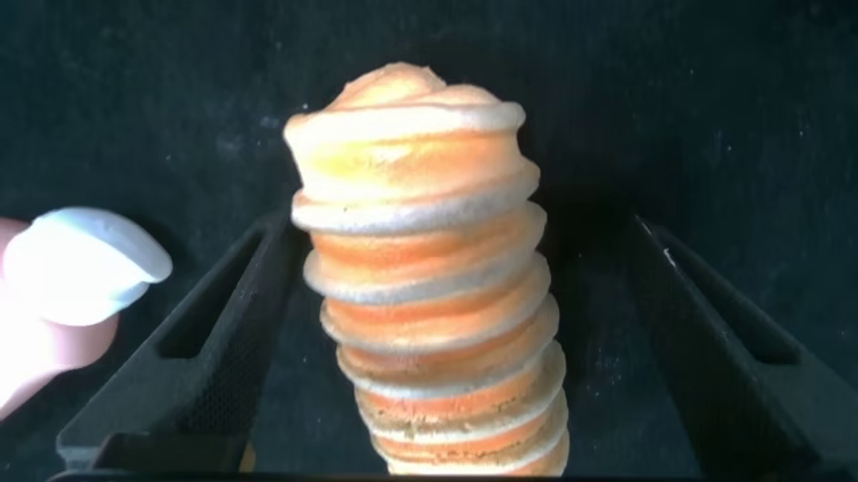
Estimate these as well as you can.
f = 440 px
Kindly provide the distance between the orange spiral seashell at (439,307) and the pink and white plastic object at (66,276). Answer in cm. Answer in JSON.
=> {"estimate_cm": 9}
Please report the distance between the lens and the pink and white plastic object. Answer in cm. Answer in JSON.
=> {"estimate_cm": 10}
